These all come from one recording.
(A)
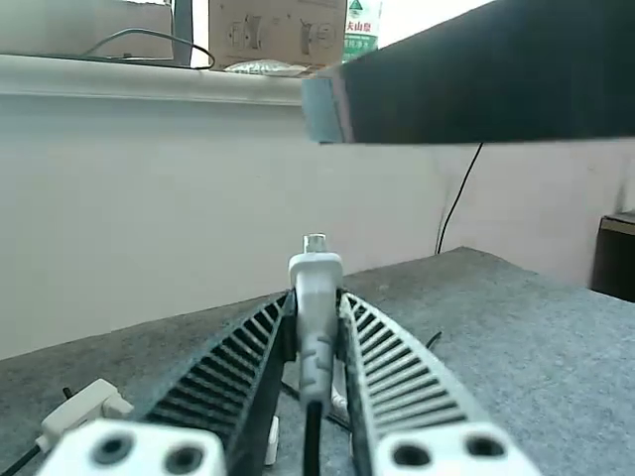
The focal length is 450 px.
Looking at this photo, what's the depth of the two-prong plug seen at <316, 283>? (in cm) Its depth is about 13 cm.
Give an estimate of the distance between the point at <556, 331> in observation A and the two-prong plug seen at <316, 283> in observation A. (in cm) I'd say 55 cm.
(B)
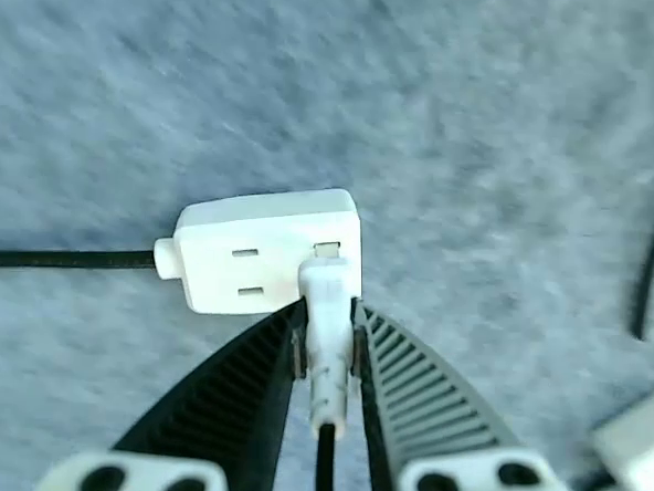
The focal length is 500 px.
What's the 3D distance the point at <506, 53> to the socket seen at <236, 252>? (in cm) That's roughly 10 cm.
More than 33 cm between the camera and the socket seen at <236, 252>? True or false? false
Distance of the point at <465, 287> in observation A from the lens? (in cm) 72 cm, roughly.
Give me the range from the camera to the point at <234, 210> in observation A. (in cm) It's 55 cm away.
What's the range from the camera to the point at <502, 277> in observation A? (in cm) The point at <502, 277> in observation A sits about 78 cm away.
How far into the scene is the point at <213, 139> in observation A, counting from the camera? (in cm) The depth is 52 cm.
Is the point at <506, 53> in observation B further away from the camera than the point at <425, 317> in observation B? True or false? false
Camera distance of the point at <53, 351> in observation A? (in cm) Maybe 46 cm.
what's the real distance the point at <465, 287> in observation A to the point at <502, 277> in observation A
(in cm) Close to 10 cm.
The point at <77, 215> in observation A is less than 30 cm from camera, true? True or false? false
